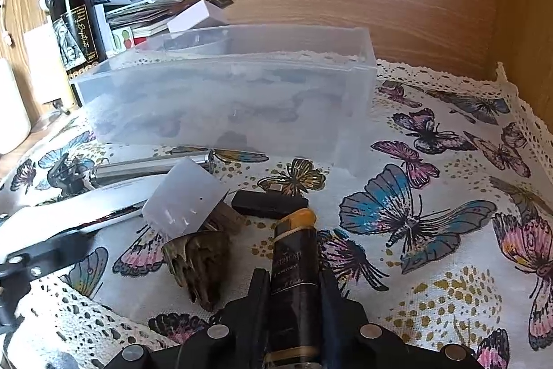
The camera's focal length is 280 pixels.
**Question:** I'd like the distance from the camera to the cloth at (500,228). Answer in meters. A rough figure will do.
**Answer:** About 0.12 m.

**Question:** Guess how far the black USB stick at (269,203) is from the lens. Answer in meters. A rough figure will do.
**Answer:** About 0.16 m.

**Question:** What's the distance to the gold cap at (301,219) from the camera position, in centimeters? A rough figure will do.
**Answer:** About 13 cm.

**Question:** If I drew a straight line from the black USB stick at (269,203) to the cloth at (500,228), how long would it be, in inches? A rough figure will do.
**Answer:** About 5 in.

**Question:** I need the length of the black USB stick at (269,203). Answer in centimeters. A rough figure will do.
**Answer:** About 4 cm.

